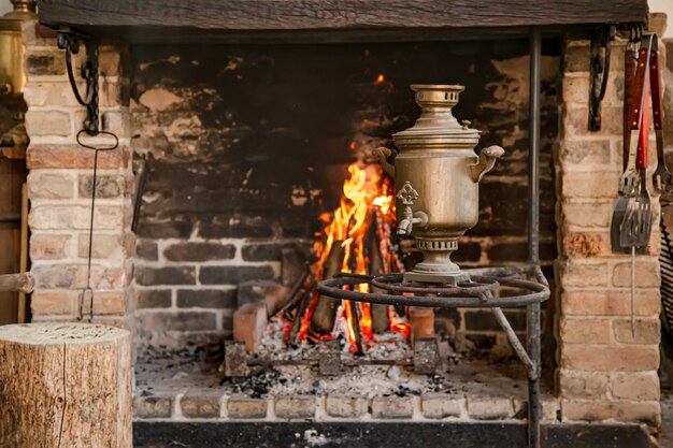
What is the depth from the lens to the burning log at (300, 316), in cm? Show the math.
Edges: (311, 282), (290, 346)
Real size parallel to the image plane ~ 29.4 cm
Apparent size = sqrt((311 - 290)**2 + (346 - 282)**2) = 67 px
Focal length ~ 840 px
Depth = focal length * real size / apparent size = 840 * 29.4 / 67 = 368.6 cm
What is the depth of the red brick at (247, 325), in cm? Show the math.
Edges: (250, 303), (250, 353)
Real size parallel to the image plane ~ 20.9 cm
Apparent size = 353 - 303 = 50 px
Depth = focal length * real size / apparent size = 840 * 20.9 / 50 = 351.1 cm
